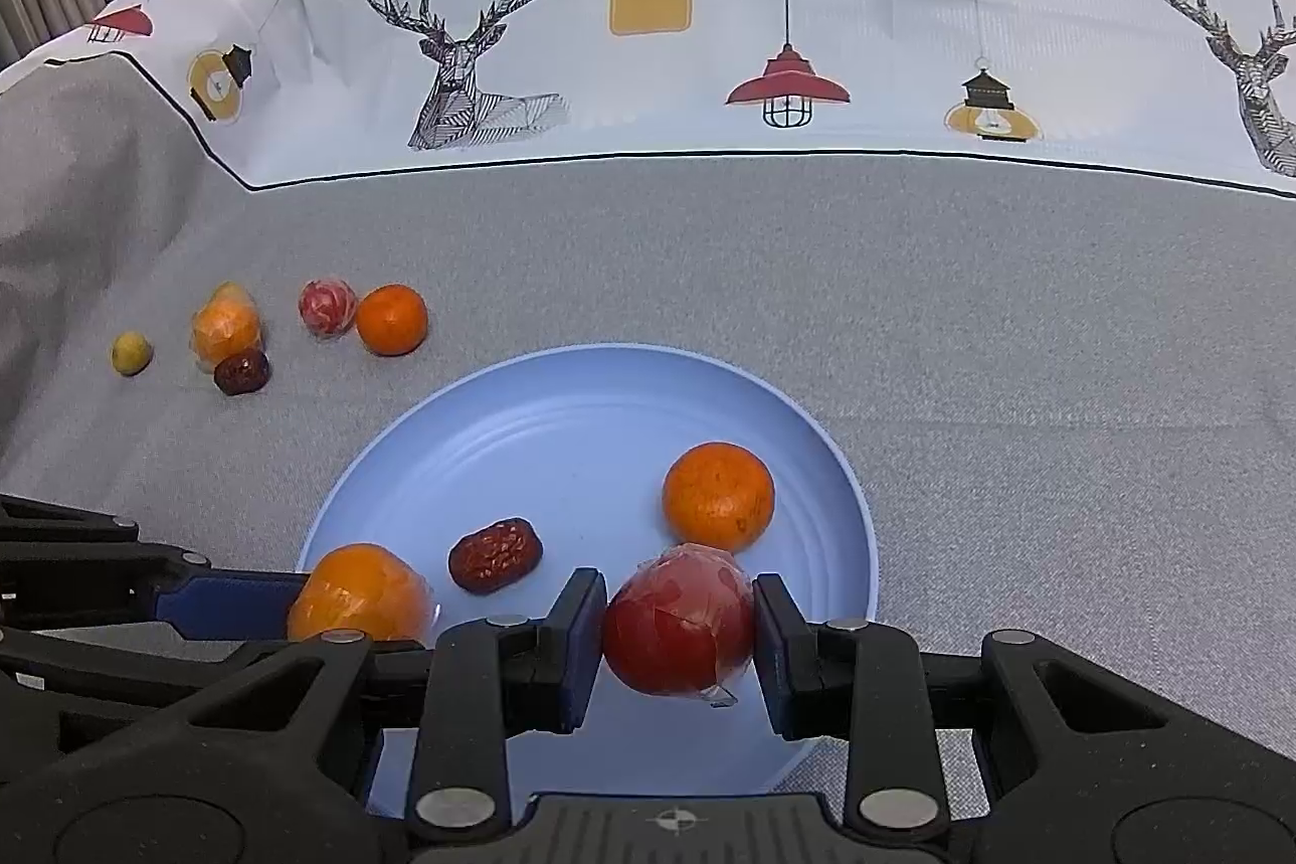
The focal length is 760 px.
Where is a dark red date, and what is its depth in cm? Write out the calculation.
Location: (496, 555)
Opposite edges: (482, 528), (507, 586)
Apparent size = √((507 - 482)² + (586 - 528)²) = 63 px
Physical size ≈ 2.2 cm
Depth = focal length · physical size / apparent size = 760 · 2.2 / 63 = 26.5 cm
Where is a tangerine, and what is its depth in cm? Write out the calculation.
Location: (719, 497)
Opposite edges: (664, 484), (774, 507)
Apparent size = √((774 - 664)² + (507 - 484)²) = 112 px
Physical size ≈ 3.8 cm
Depth = focal length · physical size / apparent size = 760 · 3.8 / 112 = 25.8 cm
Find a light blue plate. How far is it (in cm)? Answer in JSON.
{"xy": [405, 475], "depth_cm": 28.8}
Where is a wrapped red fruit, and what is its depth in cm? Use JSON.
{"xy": [679, 618], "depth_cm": 12.9}
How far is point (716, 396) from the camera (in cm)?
29.0
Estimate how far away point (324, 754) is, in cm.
6.4
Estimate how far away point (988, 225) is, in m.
0.374
